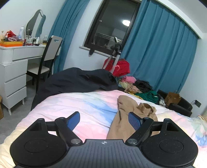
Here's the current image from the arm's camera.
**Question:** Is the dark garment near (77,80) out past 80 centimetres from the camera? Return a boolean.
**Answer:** False

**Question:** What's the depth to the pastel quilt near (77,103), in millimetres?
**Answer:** ~433 millimetres.

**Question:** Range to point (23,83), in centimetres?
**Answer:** ~85.4 centimetres.

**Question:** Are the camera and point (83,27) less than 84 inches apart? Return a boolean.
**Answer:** True

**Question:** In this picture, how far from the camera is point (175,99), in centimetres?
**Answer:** ~150.4 centimetres.

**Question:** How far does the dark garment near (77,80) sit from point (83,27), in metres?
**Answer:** ~1.551 metres.

